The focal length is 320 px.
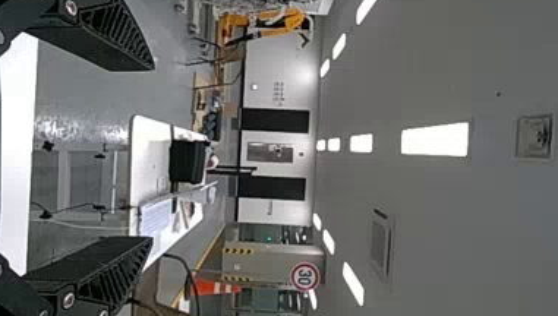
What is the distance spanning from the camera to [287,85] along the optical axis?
891.9 centimetres

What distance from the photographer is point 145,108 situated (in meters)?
2.960

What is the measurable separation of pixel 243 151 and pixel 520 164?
7.356 m

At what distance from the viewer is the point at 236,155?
8939 mm

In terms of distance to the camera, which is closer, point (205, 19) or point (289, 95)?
point (205, 19)

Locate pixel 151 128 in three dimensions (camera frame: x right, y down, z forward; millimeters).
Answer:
(-516, -122, 1260)

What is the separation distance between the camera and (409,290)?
11.111 feet

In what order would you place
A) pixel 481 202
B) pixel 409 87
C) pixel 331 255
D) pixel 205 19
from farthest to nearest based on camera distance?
pixel 331 255 > pixel 205 19 > pixel 409 87 > pixel 481 202

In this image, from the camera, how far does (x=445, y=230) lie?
279.7 cm

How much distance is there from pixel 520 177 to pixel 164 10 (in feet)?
11.571

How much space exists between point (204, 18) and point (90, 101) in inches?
131.09

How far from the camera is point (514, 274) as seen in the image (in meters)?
2.030

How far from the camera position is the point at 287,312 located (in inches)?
401.06

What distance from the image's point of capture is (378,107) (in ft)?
15.029

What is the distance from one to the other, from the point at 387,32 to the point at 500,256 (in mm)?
3226

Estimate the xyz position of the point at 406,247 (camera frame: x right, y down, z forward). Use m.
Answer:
(1.379, 0.980, 3.502)

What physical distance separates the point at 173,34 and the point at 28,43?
345.4cm

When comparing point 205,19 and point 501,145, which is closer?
point 501,145

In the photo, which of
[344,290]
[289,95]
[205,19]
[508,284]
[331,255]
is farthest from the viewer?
[289,95]

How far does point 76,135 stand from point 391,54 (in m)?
3.758

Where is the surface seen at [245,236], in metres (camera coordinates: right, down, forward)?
(-0.991, 2.277, 9.218)

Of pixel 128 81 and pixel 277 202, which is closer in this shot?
pixel 128 81

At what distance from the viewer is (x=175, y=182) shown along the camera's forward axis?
59.01 inches
